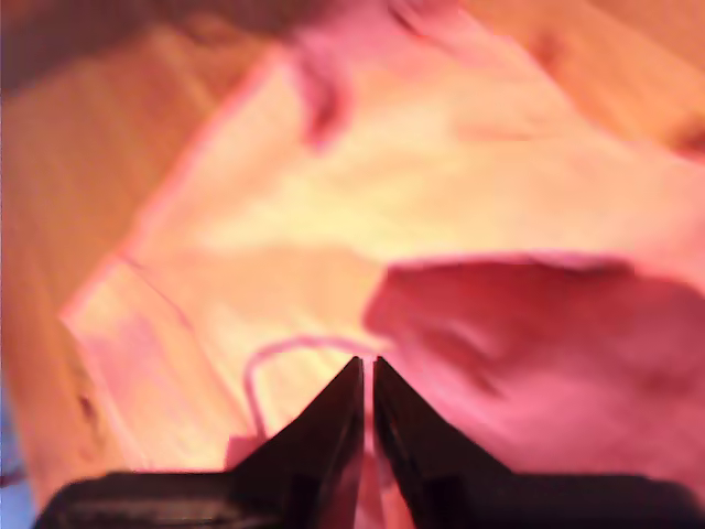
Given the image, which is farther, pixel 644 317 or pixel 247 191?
pixel 247 191

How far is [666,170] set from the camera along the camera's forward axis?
0.532ft

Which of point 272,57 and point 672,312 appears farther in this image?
point 272,57

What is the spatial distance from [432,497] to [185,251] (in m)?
0.193

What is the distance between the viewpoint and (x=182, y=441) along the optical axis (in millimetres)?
205

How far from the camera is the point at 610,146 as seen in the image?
0.562 feet

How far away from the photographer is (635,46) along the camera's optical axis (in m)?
0.178

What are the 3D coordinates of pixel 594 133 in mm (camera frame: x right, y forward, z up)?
(81, 175, 45)

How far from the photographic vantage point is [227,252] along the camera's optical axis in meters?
0.224

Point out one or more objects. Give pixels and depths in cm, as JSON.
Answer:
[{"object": "underwear", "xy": [364, 198], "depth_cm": 20.4}]

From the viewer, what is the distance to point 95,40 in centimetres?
31.4

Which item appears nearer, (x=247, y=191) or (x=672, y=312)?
(x=672, y=312)

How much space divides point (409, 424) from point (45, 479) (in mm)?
215

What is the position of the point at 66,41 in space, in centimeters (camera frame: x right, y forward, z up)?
(-19.1, 32.8, 14.6)

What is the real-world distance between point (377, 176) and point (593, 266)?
88 millimetres

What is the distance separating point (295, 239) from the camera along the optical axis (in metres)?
0.211

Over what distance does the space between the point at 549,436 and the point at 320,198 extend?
0.409 feet

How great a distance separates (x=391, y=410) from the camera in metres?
0.099
